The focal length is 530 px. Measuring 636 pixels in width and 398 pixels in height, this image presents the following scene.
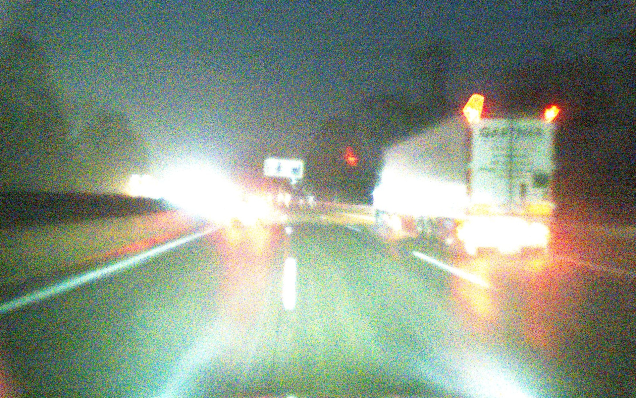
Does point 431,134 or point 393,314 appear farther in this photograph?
point 431,134

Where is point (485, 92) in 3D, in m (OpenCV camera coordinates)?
(4.25, -2.59, 14.00)

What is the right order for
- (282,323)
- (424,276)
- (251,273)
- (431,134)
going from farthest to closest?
1. (431,134)
2. (251,273)
3. (424,276)
4. (282,323)

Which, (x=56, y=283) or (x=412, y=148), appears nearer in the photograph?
(x=56, y=283)

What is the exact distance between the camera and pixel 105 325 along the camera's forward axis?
6.66 meters

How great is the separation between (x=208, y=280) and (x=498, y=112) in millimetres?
8569

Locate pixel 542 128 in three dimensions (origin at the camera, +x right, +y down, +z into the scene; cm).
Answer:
(586, -171, 1428)

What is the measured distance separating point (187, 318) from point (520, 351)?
4.07 meters

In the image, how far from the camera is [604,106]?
45.8ft

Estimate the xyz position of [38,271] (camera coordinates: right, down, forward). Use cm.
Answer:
(-558, 142, 1046)

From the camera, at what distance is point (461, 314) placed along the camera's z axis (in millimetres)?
7268

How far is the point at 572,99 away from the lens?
14.2 meters

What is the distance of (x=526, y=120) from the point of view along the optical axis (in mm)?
14190

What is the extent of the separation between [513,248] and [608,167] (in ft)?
10.3

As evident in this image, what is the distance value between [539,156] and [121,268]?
1084cm

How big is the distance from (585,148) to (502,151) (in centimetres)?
228

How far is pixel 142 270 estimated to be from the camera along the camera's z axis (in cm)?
1148

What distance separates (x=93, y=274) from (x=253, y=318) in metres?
5.52

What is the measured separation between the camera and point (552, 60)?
554 inches

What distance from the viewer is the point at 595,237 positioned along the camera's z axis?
46.1 ft

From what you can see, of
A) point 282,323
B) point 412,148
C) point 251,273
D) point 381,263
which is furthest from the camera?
point 412,148

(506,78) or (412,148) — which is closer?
(506,78)

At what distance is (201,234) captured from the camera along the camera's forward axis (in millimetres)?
24274
